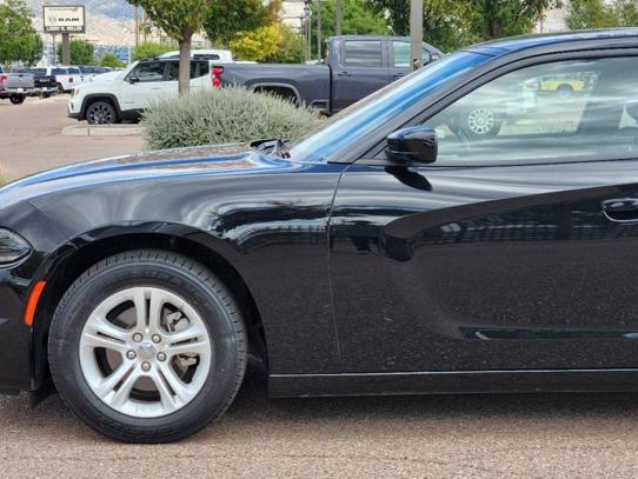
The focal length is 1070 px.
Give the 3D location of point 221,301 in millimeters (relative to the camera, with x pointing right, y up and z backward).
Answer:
(-380, -244, -4192)

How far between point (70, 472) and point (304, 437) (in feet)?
3.16

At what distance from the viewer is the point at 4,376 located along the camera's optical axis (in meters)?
4.27

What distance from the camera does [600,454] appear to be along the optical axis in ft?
13.8

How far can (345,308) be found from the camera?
4180 millimetres

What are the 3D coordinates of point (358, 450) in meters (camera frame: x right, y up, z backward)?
(0.16, -0.84, -4.25)

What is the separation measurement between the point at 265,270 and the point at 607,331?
137 cm

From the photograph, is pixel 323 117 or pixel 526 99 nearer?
pixel 526 99

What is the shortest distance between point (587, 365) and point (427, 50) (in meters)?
18.1

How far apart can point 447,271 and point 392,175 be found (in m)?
0.43

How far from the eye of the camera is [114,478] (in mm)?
3956

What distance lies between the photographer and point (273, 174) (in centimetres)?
428

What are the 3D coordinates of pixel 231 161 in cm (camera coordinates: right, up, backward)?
(-38, 33, -459)

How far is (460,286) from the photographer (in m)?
4.18

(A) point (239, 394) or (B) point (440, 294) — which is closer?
(B) point (440, 294)

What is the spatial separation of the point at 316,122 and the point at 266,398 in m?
7.36

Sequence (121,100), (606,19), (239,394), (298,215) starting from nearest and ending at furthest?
(298,215), (239,394), (121,100), (606,19)

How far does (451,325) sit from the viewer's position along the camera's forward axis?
166 inches

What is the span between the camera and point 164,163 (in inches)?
181

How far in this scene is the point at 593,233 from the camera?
4.16 metres

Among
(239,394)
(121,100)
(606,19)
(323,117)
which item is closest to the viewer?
(239,394)

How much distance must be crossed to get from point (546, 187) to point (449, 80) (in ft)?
1.99
